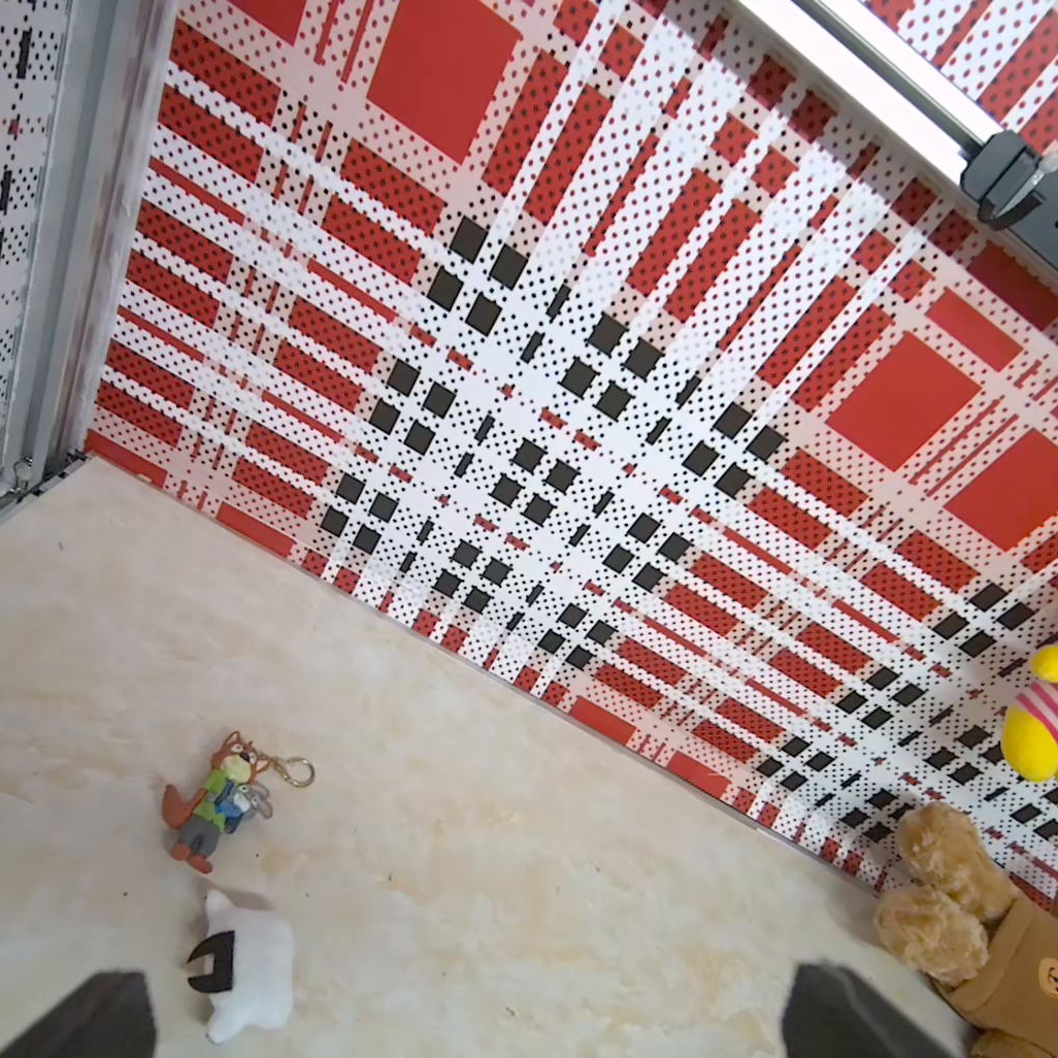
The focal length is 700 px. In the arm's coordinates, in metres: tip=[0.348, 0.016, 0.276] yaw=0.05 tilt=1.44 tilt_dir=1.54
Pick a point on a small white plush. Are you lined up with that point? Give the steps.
Small white plush: pixel (245, 947)
Going straight down, the gripper lands: below the picture
Offset right in the picture ≈ 0.017 m
Offset up in the picture ≈ 0.131 m
Picture right, in the arm's axes = (cos(yaw), sin(yaw)) = (cos(0.05), sin(0.05)) = (0.999, 0.050)
Picture up, in the arm's axes = (-sin(yaw), cos(yaw)) = (-0.050, 0.999)
Move = offset right × picture right + offset up × picture up = 0.017 × (0.999, 0.050) + 0.131 × (-0.050, 0.999) = (0.010, 0.132) m
Target = tip + move = (0.348, 0.016) + (0.010, 0.132) = (0.358, 0.148) m
Distance to move = √(0.010² + 0.132²) = 0.132 m
Lined up (within 0.02 m)? 0.132 ≥ 0.02, so no
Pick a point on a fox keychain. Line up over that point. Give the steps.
Fox keychain: pixel (232, 796)
Going straight down, the gripper lands: below the picture
Offset right in the picture ≈ -0.010 m
Offset up in the picture ≈ 0.210 m
Picture right, in the arm's axes = (cos(yaw), sin(yaw)) = (cos(0.05), sin(0.05)) = (0.999, 0.050)
Picture up, in the arm's axes = (-sin(yaw), cos(yaw)) = (-0.050, 0.999)
Move = offset right × picture right + offset up × picture up = -0.010 × (0.999, 0.050) + 0.210 × (-0.050, 0.999) = (-0.020, 0.209) m
Target = tip + move = (0.348, 0.016) + (-0.020, 0.209) = (0.328, 0.225) m
Distance to move = √((-0.020)² + 0.209²) = 0.210 m
Lined up to begin with (within 0.02 m)? 0.210 ≥ 0.02, so no
